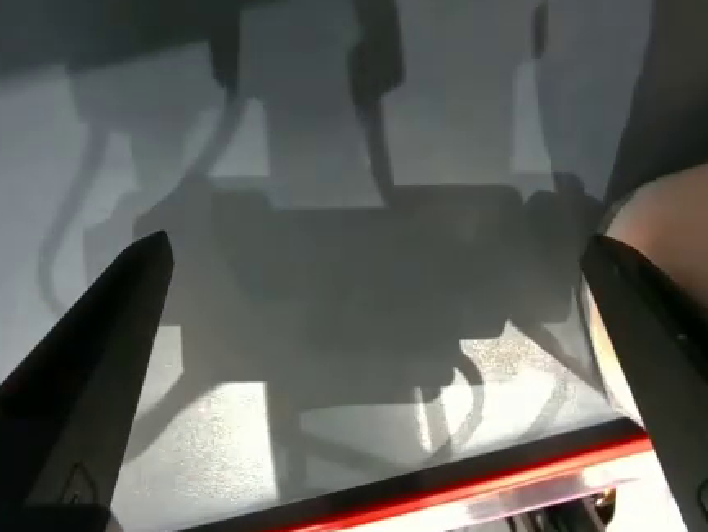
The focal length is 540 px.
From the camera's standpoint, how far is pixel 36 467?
68 mm

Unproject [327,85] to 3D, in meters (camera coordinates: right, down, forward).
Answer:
(-0.007, -0.046, 0.138)

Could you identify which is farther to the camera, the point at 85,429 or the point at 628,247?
the point at 628,247

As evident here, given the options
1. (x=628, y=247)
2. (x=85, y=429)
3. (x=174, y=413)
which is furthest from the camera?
(x=174, y=413)

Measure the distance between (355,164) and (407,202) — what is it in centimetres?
1.8

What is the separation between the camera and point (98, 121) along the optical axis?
0.13 metres

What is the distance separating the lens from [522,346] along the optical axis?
6.39 inches

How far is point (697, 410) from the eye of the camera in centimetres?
9.1

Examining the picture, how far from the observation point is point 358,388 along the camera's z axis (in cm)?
16.2

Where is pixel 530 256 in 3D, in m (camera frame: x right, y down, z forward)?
(0.050, -0.003, 0.154)

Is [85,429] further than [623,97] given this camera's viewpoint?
No

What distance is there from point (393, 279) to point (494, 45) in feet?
0.22

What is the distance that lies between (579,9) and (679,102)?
1.46 inches

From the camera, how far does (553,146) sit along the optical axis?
146 mm

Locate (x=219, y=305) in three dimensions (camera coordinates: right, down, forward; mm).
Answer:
(-38, 11, 150)

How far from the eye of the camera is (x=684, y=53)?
143 mm

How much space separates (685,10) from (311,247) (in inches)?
4.49

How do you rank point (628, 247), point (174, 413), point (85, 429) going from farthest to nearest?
1. point (174, 413)
2. point (628, 247)
3. point (85, 429)

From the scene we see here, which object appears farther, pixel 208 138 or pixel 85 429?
pixel 208 138

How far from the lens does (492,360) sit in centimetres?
16.3

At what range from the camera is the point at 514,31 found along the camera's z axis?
139mm

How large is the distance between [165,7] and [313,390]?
4.33 inches

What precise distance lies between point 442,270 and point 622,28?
7.7 centimetres
